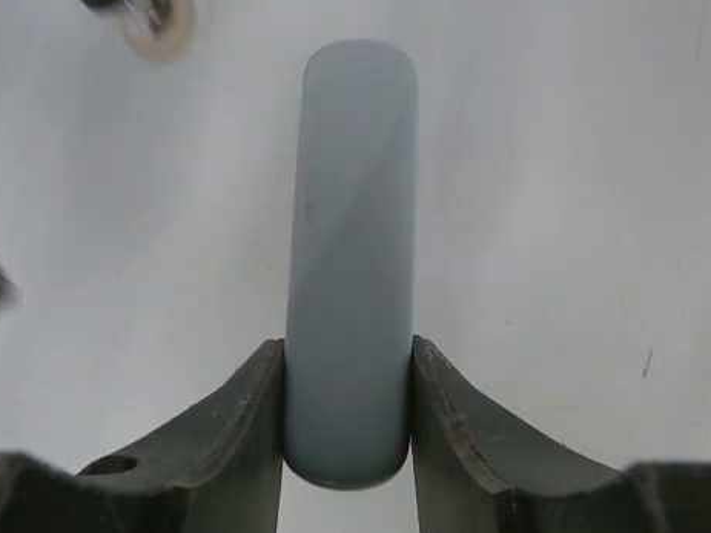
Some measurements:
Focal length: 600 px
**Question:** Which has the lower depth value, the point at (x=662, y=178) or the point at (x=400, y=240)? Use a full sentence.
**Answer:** The nearer to the camera, of the point at (x=662, y=178) and the point at (x=400, y=240), is the point at (x=400, y=240).

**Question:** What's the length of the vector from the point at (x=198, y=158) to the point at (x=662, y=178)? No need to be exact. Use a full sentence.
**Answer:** Measured in 3D, the distance from the point at (x=198, y=158) to the point at (x=662, y=178) is 19 cm.

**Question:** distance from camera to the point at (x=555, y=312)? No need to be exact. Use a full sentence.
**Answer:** The camera is separated from the point at (x=555, y=312) by 22 cm.

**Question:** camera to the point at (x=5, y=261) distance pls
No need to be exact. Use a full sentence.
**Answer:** Along the camera's viewing axis, the point at (x=5, y=261) is 31 cm out.

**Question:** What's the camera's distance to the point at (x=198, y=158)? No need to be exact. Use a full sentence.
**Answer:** The scene depth at the point at (x=198, y=158) is 28 cm.

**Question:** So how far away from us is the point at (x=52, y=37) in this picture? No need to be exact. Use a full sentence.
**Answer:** The distance from the camera to the point at (x=52, y=37) comes out to 31 cm.

